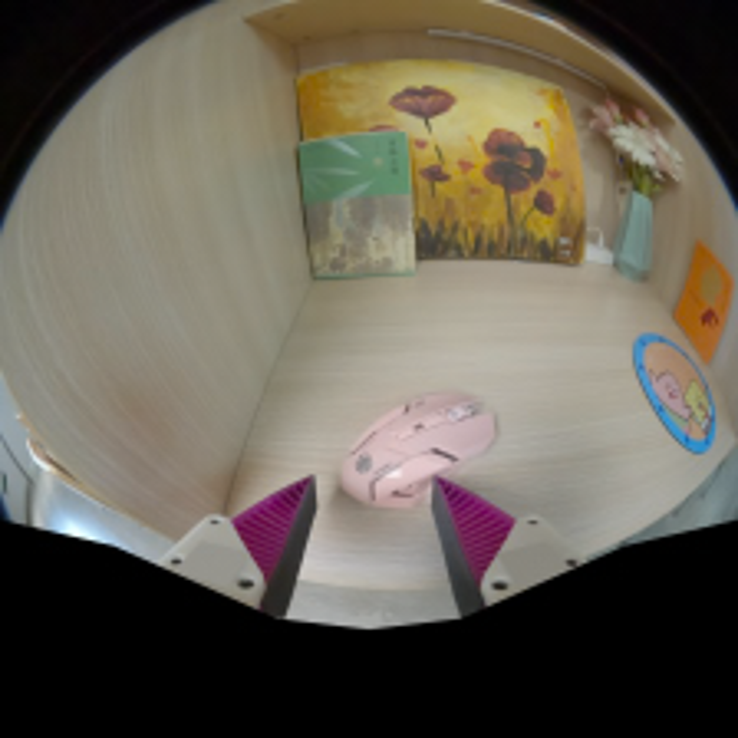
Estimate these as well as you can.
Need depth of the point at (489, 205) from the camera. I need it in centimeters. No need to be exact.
39

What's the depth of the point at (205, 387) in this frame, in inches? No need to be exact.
8

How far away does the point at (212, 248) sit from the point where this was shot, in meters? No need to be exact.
0.20

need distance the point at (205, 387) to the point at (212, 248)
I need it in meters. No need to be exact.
0.11

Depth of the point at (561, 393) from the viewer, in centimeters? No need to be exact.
23

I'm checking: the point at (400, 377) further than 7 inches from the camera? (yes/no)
Yes

